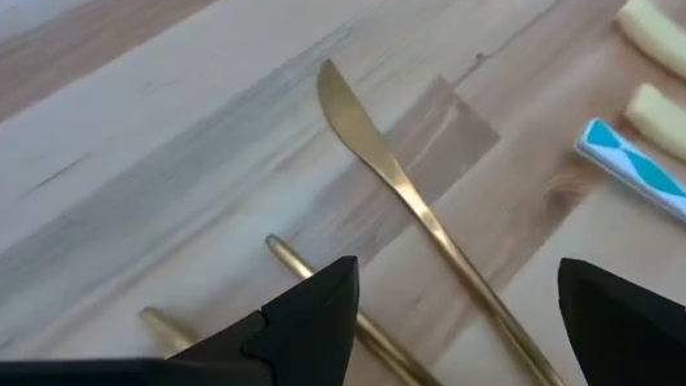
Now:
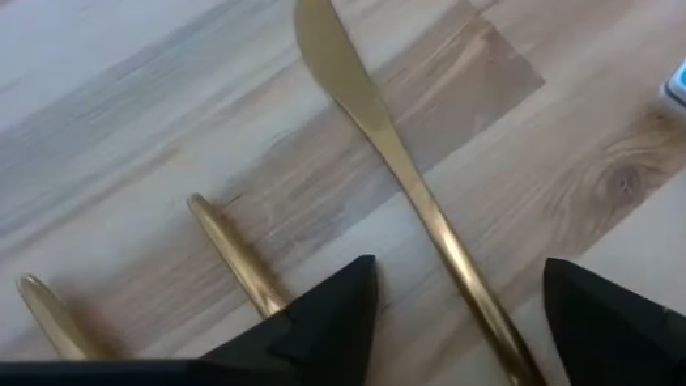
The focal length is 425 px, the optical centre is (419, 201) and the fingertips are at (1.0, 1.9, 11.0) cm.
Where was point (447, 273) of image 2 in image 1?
[453, 272]
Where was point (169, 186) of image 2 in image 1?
[245, 227]
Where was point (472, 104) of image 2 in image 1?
[455, 155]
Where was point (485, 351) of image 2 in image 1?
[483, 321]
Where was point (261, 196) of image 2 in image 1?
[317, 231]
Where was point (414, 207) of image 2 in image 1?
[427, 230]
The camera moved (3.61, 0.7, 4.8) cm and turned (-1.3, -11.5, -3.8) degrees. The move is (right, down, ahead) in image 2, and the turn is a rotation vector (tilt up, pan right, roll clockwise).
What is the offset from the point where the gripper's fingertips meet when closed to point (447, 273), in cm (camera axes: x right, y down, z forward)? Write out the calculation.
In image 1: (453, 272)
Lens distortion: small
Corrected for the turn = (453, 272) rotated by (1.3, 11.5, 3.8) degrees = (536, 270)
Parallax in x = 536 - 447 = 89 px
Pixels from centre = 536 - 419 = 117 px
Depth = (focal length * move right - pixels from centre * move ahead) / parallax = (425 * 3.61 - 117 * 4.8) / 89 = (1534.25 - 561.6) / 89 = 972.65 / 89 = 10.9 cm
Right of the camera = (x - centre x) * depth / focal length = (447 - 419) * 10.9 / 425 = 0.7 cm
Down from the camera = (y - centre y) * depth / focal length = (273 - 201) * 10.9 / 425 = 1.8 cm
From the fingertips = (right, down, depth) - fingertips = (0.7, 1.8, 10.9) - (1.0, 1.9, 11.0) = (-0.3, -0.1, -0.1) cm
Between the fingers? yes
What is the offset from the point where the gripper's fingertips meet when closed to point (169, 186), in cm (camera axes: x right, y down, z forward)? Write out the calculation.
In image 1: (245, 227)
Lens distortion: small
Corrected for the turn = (245, 227) rotated by (1.3, 11.5, 3.8) degrees = (337, 208)
Parallax in x = 337 - 169 = 168 px
Pixels from centre = 337 - 419 = -82 px
Depth = (focal length * move right - pixels from centre * move ahead) / parallax = (425 * 3.61 - (-82) * 4.8) / 168 = (1534.25 - (-393.6)) / 168 = 1927.85 / 168 = 11.5 cm
Right of the camera = (x - centre x) * depth / focal length = (169 - 419) * 11.5 / 425 = -6.8 cm
Down from the camera = (y - centre y) * depth / focal length = (186 - 201) * 11.5 / 425 = -0.4 cm
From the fingertips = (right, down, depth) - fingertips = (-6.8, -0.4, 11.5) - (1.0, 1.9, 11.0) = (-7.8, -2.3, 0.5) cm
Between the fingers? no
